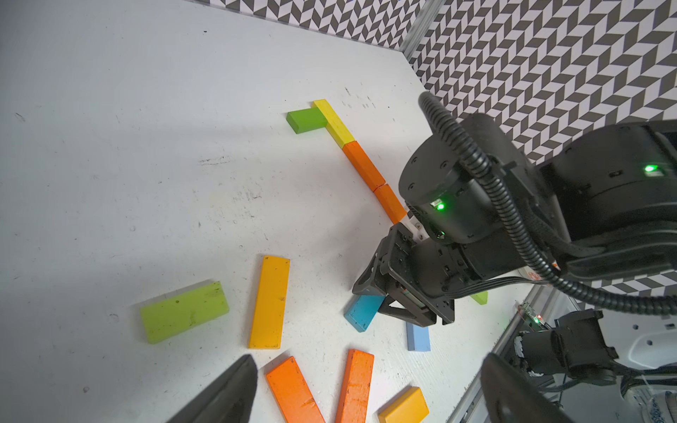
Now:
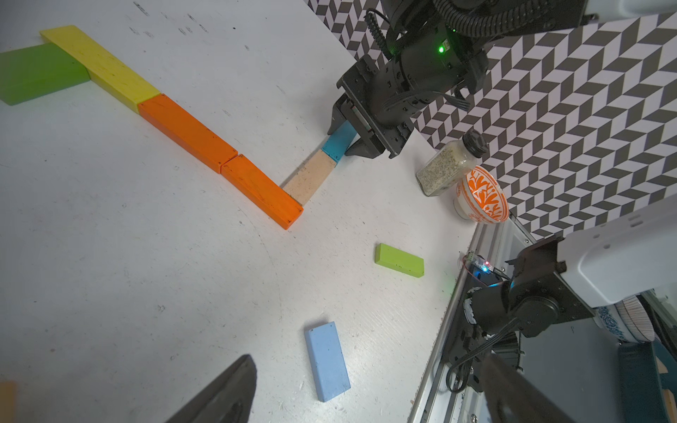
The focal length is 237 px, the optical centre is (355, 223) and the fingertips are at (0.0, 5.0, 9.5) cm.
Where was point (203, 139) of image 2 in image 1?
[371, 170]
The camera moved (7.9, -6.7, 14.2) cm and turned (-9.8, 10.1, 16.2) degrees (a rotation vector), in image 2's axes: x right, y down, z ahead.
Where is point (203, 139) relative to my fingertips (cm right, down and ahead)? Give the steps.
Same point in image 1: (371, 170)
Lens distortion: small
Without the rotation = (371, 170) rotated by (9.8, -10.1, -16.2) degrees = (307, 129)
Parallax in x = 307 - 203 = 104 px
Pixels from centre = 307 - 355 = -48 px
Depth = (focal length × move right - pixels from centre × move ahead) / parallax = (237 × 7.9 - (-48) × 14.2) / 104 = (1872.3 - (-681.6)) / 104 = 2553.9 / 104 = 24.6 cm
Right of the camera ≈ -15.9 cm
Down from the camera ≈ -8.2 cm
From the fingertips = (right, down, depth) - fingertips = (-15.9, -8.2, 24.6) - (0.0, 5.0, 9.5) = (-15.9, -13.2, 15.1) cm
Would the fingertips close on that exact spot? no
